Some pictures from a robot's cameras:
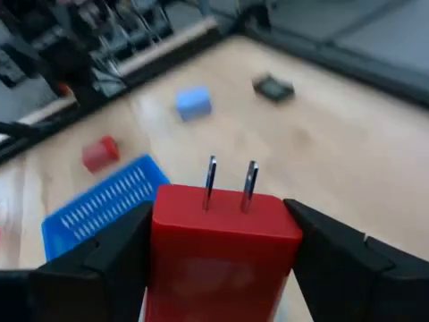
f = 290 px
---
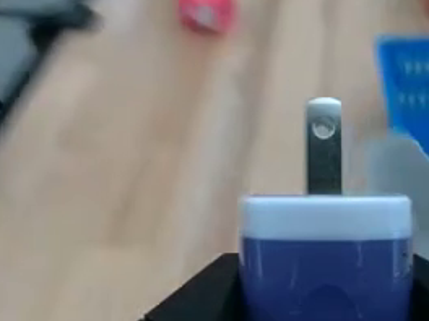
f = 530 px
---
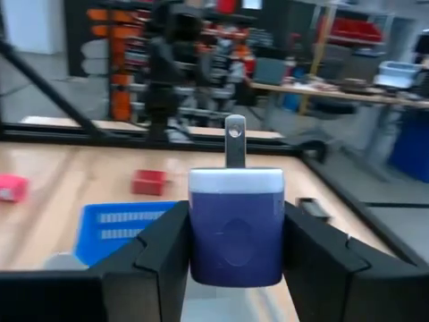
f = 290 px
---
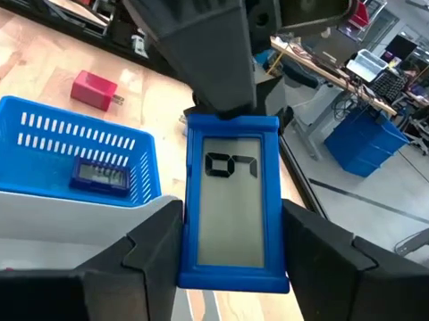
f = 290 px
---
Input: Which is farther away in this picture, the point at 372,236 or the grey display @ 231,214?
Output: the point at 372,236
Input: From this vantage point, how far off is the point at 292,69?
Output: 115.2 in
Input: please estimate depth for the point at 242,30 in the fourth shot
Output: 3.5 in
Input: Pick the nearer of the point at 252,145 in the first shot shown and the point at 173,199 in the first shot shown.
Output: the point at 173,199 in the first shot shown
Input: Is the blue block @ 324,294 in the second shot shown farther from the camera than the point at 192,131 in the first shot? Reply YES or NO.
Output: NO
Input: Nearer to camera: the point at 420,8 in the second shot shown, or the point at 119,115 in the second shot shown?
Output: the point at 119,115 in the second shot shown
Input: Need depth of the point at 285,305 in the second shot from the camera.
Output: 3.2 in
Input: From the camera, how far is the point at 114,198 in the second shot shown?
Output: 13.1 in
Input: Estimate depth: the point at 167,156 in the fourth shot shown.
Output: 16.0 in
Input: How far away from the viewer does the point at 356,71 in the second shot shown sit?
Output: 15.6 in
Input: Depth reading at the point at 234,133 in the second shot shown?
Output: 14.2 in
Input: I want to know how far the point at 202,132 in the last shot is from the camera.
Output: 4.1 in
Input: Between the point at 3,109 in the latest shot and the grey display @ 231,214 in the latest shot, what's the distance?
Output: 10.1 in
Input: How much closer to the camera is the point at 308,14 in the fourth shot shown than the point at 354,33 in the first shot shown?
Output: 77.2 in
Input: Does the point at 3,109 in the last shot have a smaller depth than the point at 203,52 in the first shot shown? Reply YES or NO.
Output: YES
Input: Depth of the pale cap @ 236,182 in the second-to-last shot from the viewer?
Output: 3.3 in
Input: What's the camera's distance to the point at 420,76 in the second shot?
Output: 13.3 in
